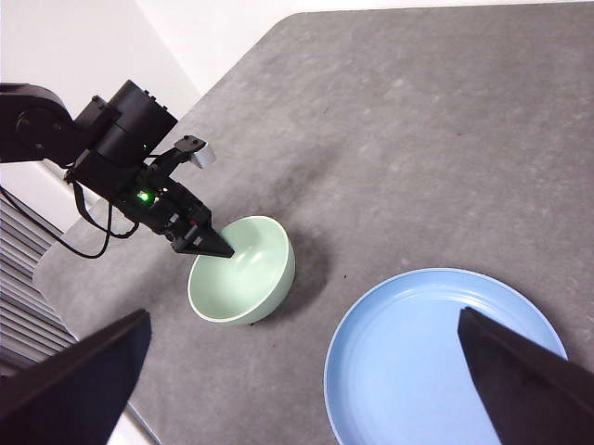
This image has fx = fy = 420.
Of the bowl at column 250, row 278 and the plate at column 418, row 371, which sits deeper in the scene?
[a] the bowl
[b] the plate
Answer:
[a] the bowl
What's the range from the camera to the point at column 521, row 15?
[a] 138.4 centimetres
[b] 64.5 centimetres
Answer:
[b] 64.5 centimetres
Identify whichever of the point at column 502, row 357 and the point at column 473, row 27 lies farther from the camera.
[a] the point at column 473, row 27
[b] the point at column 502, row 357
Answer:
[a] the point at column 473, row 27
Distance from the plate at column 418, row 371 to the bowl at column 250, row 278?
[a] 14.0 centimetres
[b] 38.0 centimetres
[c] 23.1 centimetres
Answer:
[c] 23.1 centimetres
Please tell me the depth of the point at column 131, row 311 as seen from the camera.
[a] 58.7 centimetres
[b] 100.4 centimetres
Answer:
[a] 58.7 centimetres
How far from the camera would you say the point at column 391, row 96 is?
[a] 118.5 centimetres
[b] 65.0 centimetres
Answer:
[b] 65.0 centimetres
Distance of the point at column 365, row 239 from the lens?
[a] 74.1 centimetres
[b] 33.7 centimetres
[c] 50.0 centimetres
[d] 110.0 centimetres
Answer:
[c] 50.0 centimetres
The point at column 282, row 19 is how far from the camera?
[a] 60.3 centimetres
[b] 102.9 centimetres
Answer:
[b] 102.9 centimetres
